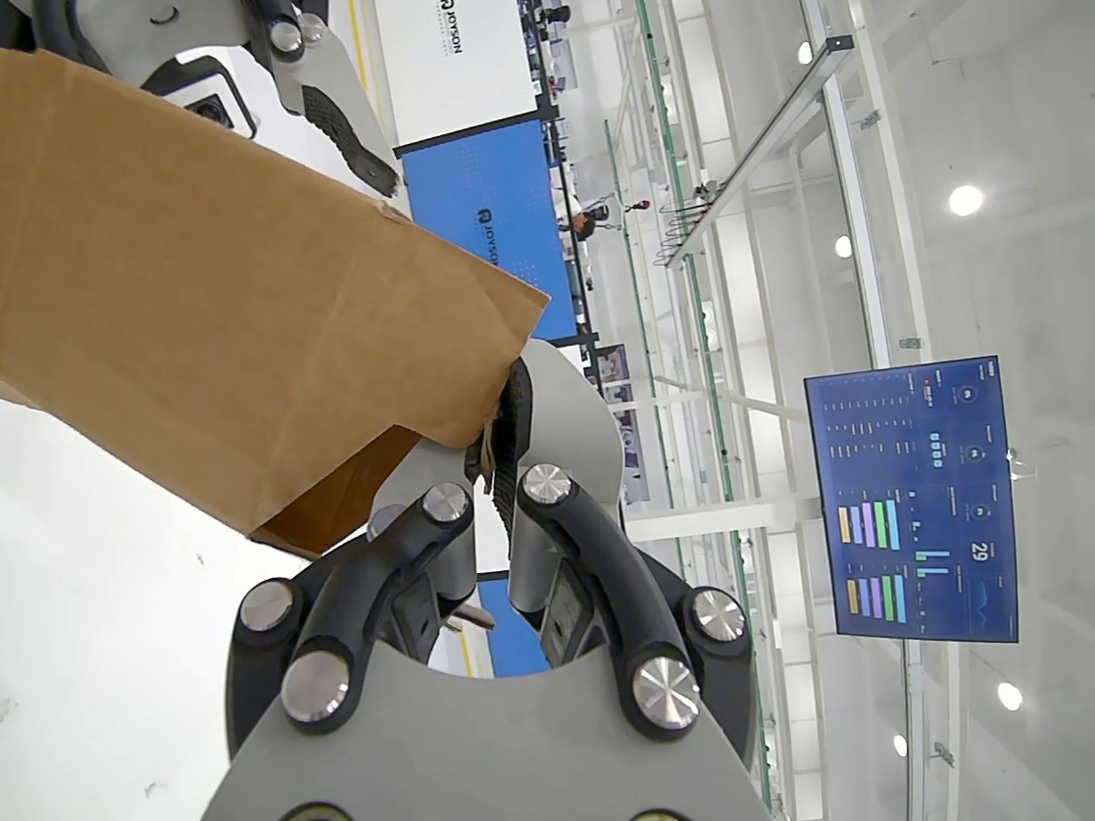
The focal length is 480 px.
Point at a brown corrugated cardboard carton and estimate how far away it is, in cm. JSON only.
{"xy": [122, 266], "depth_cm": 10.7}
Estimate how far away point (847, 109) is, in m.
3.726
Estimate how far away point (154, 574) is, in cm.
35.1
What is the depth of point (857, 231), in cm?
353.6
